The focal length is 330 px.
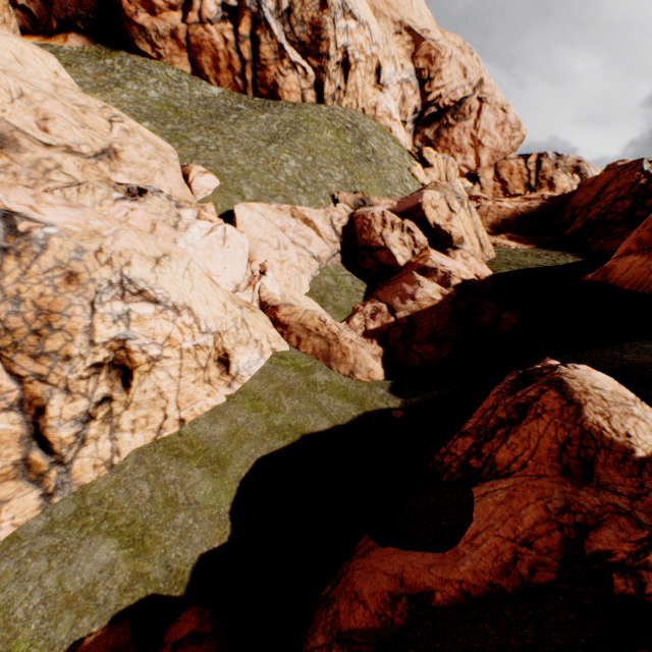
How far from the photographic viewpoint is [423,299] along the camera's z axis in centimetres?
1983

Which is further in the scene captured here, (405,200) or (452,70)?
(452,70)

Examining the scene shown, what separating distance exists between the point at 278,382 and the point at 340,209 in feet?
57.1

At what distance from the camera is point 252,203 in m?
23.5

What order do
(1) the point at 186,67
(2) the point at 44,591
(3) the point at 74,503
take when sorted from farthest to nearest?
(1) the point at 186,67 > (3) the point at 74,503 > (2) the point at 44,591

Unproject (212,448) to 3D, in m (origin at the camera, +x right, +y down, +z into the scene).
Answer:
(-4.31, 4.66, 12.38)

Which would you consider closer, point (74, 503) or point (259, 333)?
point (74, 503)

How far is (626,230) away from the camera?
3162 cm

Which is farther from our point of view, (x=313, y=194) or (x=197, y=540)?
(x=313, y=194)

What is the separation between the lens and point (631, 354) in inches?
455

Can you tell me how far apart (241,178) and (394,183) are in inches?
828

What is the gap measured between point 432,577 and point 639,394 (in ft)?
23.9

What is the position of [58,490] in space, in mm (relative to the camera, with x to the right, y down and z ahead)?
(-8299, 5106, 10117)

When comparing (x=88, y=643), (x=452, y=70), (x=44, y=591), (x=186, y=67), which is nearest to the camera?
(x=88, y=643)

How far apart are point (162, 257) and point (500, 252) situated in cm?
3184

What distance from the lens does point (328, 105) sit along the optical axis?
4353 centimetres

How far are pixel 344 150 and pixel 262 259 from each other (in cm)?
2461

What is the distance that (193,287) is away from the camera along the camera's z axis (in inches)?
507

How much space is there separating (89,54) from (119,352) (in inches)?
1715

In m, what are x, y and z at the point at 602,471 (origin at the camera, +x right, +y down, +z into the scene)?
(5.80, 3.05, 6.84)

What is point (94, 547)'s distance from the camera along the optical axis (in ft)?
31.1

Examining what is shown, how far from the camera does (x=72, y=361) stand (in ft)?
30.8

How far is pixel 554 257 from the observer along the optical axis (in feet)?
96.3
